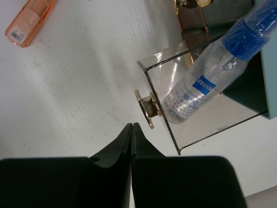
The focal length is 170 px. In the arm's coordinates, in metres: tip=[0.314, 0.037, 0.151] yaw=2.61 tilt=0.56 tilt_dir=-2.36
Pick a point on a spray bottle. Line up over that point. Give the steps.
Spray bottle: pixel (203, 82)
Spot straight below the gripper: (123, 91)
Offset right in the image ≈ 0.052 m
Offset up in the image ≈ 0.041 m
Image right, in the arm's axes = (cos(yaw), sin(yaw)) = (cos(2.61), sin(2.61)) = (-0.862, 0.507)
Image up, in the arm's axes = (-sin(yaw), cos(yaw)) = (-0.507, -0.862)
Move = offset right * image right + offset up * image up = 0.052 * (-0.862, 0.507) + 0.041 * (-0.507, -0.862) = (-0.066, -0.009) m
New position = tip + move = (0.314, 0.037) + (-0.066, -0.009) = (0.248, 0.028) m
Distance to move = sqrt((-0.066)^2 + (-0.009)^2) = 0.067 m
Lined up already (within 0.02 m)? 0.067 >= 0.02, so no
